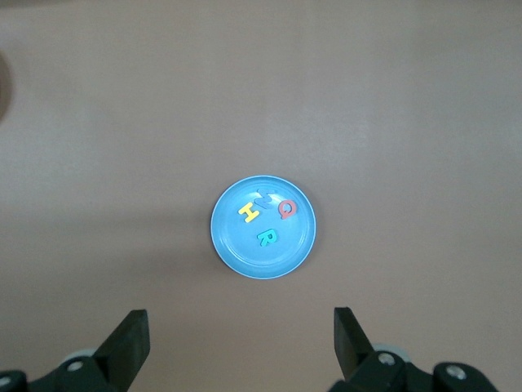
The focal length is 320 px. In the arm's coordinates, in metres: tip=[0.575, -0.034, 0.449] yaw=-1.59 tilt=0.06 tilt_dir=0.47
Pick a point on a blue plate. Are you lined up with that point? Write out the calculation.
Blue plate: at (263, 218)
Going straight down, the gripper lands at: (261, 213)
Gap right in the picture ≈ 0.004 m
Gap up in the picture ≈ -0.010 m
Picture right, in the arm's axes = (cos(yaw), sin(yaw)) = (cos(-1.59), sin(-1.59)) = (-0.019, -1.000)
Picture up, in the arm's axes = (-sin(yaw), cos(yaw)) = (1.000, -0.019)
Move = gap right * picture right + gap up * picture up = 0.004 * (-0.019, -1.000) + (-0.010) * (1.000, -0.019) = (-0.010, -0.004) m
New position = tip + move = (0.575, -0.034) + (-0.010, -0.004) = (0.565, -0.038) m
Distance to move = sqrt((-0.010)^2 + (-0.004)^2) = 0.011 m
Lined up (within 0.02 m)? 0.011 < 0.02, so yes
